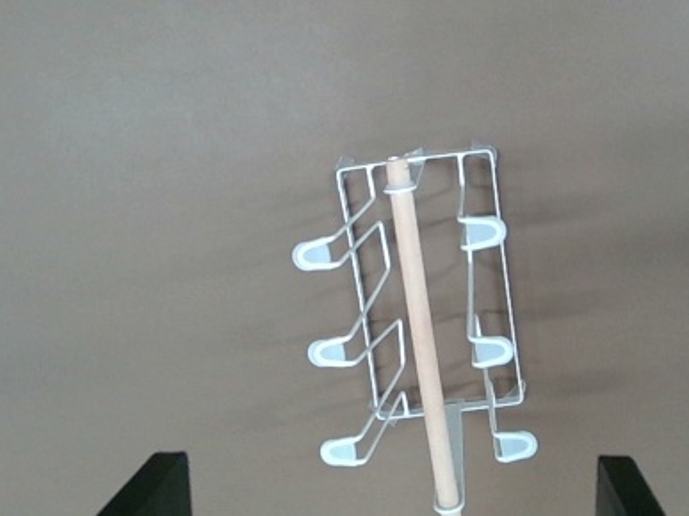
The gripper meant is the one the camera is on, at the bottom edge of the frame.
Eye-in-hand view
How much reach is still needed along the approach axis to get level with the wooden rod, in millimetres? No need to be exact. Answer: 255 millimeters.
